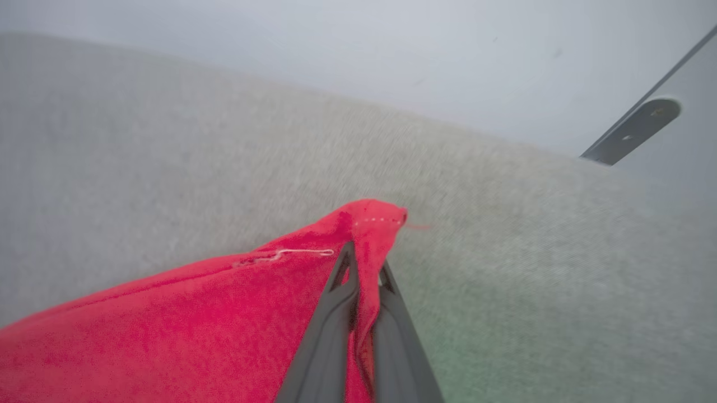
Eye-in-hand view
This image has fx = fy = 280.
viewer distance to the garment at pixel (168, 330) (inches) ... 5.1
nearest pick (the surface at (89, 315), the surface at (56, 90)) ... surface at (89, 315)
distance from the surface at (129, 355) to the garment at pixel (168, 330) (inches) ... 0.8
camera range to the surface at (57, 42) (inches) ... 10.3
